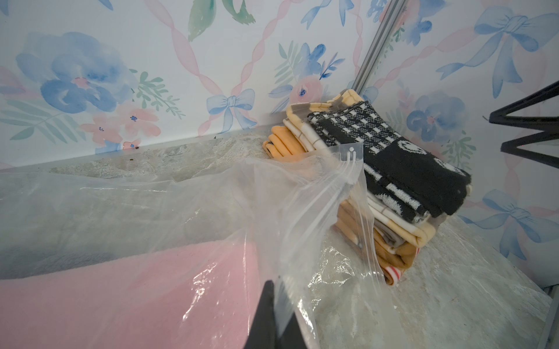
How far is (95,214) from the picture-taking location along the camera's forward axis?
1.148 ft

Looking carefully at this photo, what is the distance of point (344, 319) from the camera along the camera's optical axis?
32.7 centimetres

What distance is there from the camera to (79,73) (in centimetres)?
35.6

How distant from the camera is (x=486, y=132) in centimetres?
50.8

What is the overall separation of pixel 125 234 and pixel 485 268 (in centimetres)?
76.6

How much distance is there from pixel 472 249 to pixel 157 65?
0.83 m

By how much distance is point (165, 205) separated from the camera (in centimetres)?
38.7

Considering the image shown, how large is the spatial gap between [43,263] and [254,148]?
0.43 meters

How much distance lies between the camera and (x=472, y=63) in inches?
19.80

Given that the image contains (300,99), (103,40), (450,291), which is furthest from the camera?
(300,99)

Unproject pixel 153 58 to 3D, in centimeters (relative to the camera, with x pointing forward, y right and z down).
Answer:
(39.7, -24.9, -22.7)

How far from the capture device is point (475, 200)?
56.1 cm

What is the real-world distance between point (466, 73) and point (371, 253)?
52.3cm

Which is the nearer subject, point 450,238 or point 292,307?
point 292,307

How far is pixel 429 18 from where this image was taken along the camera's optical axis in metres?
0.55

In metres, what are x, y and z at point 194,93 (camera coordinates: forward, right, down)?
(0.483, -0.200, -0.194)

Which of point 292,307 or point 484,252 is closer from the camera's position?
point 292,307

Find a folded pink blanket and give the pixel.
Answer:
(121, 295)
